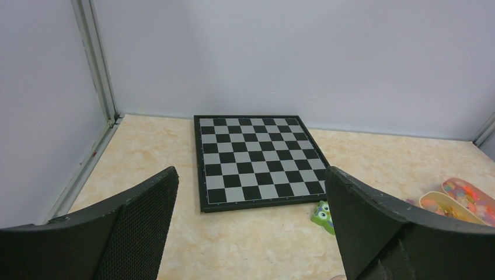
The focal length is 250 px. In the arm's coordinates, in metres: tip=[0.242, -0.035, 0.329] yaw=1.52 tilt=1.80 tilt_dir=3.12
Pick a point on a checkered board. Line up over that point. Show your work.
Checkered board: at (262, 161)
Going straight down, the gripper lands: below the picture
Error right in the picture ≈ 0.062 m
Error up in the picture ≈ 0.340 m
Picture right, in the arm's axes = (cos(yaw), sin(yaw)) = (cos(1.52), sin(1.52)) = (0.051, 0.999)
Picture up, in the arm's axes = (-sin(yaw), cos(yaw)) = (-0.999, 0.051)
Move = error right × picture right + error up × picture up = 0.062 × (0.051, 0.999) + 0.340 × (-0.999, 0.051) = (-0.336, 0.079) m
New position = tip + move = (0.242, -0.035) + (-0.336, 0.079) = (-0.094, 0.044) m
Distance to move = √((-0.336)² + 0.079²) = 0.345 m
Lined up to begin with (within 0.02 m)? 0.345 ≥ 0.02, so no
